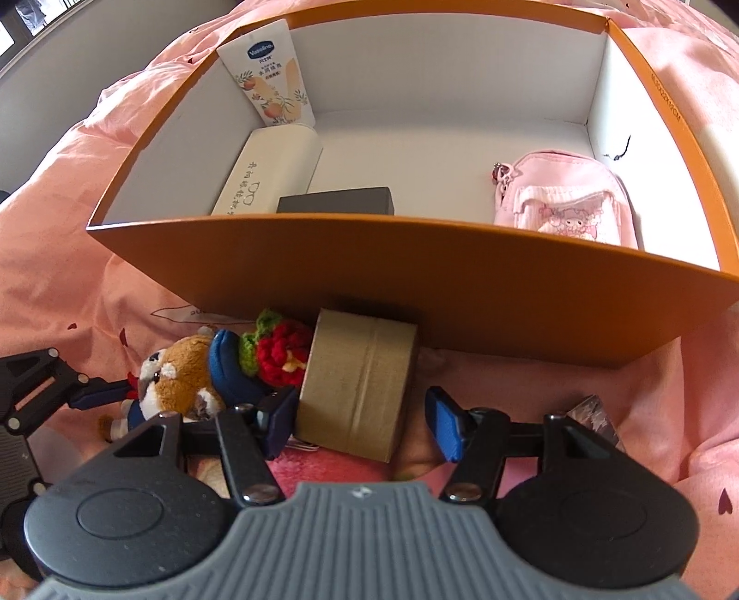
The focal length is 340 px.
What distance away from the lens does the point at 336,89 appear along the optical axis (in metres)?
0.26

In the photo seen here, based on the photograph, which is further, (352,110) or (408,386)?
(352,110)

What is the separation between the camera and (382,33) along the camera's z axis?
200 mm

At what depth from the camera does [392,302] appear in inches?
5.55

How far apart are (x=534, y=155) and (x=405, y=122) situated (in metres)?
0.12

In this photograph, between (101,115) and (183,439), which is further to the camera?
(101,115)

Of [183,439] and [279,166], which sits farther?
[279,166]

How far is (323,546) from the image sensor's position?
0.138ft

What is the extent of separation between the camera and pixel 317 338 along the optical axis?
0.15m

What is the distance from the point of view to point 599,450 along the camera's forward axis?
0.06 meters

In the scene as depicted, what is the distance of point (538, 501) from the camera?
49 mm

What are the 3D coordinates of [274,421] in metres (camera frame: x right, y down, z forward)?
(-0.027, 0.034, 0.100)

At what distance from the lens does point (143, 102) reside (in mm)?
269

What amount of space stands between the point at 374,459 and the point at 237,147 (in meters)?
0.25

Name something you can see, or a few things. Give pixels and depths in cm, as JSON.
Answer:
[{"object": "dark box", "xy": [336, 201], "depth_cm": 20.6}, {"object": "small brown cardboard box", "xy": [358, 381], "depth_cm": 13.8}, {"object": "pink pouch", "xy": [566, 205], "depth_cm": 16.1}, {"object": "orange box", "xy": [415, 272], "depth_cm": 11.4}, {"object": "Vaseline tube", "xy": [269, 75], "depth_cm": 22.7}]

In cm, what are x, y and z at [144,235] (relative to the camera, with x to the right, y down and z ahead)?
(-9.6, -3.4, 12.9)

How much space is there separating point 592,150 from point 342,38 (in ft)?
0.72

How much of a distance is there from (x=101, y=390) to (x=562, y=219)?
0.29 metres
